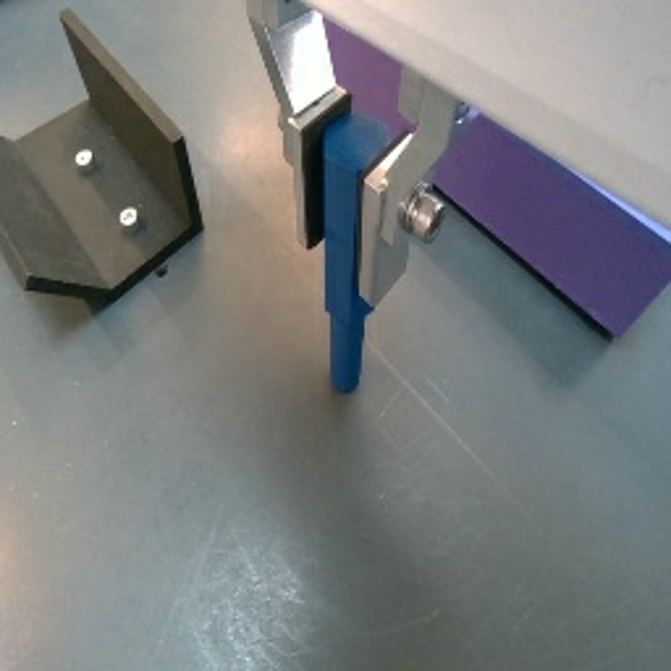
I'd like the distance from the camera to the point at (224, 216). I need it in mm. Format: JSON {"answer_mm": 244}
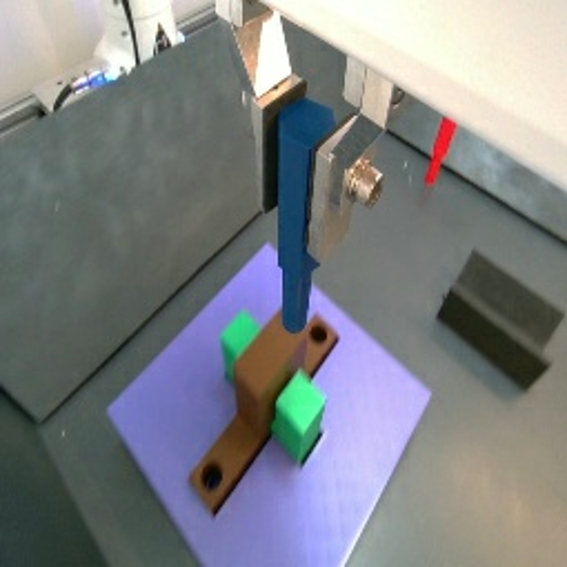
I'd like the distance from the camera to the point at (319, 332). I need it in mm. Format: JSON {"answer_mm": 382}
